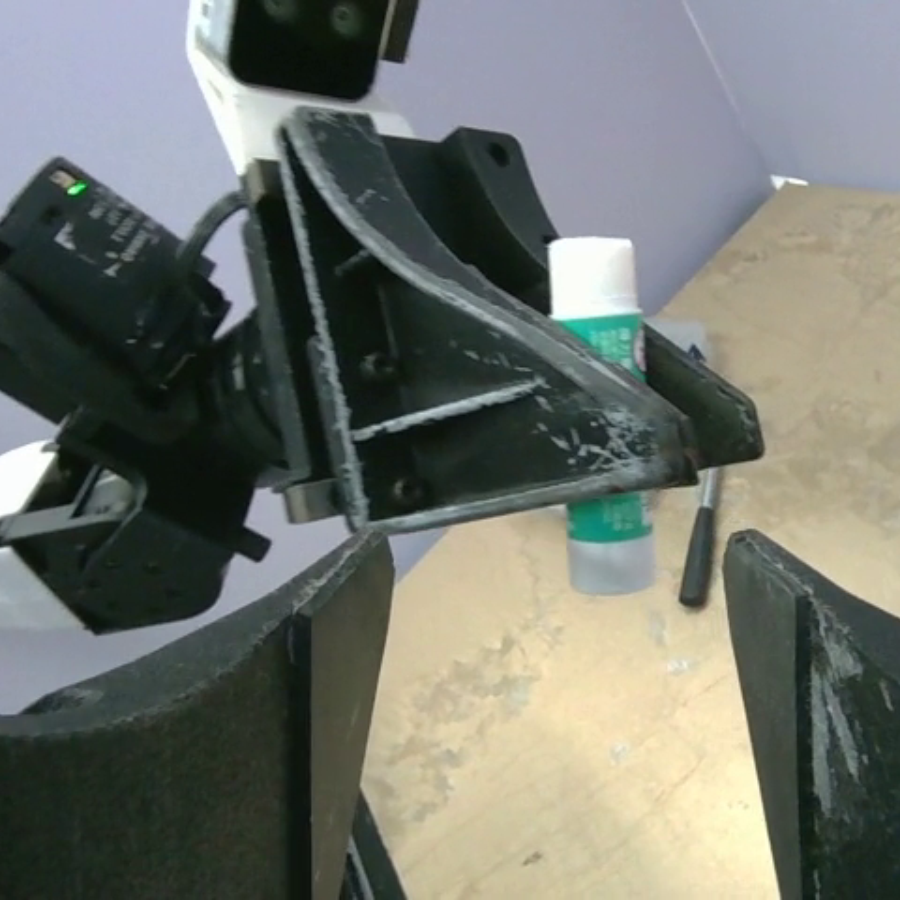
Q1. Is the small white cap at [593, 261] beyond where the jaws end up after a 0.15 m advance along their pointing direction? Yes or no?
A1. no

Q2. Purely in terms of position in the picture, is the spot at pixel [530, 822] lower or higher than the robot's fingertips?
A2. lower

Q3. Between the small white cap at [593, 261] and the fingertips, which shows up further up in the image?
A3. the small white cap at [593, 261]

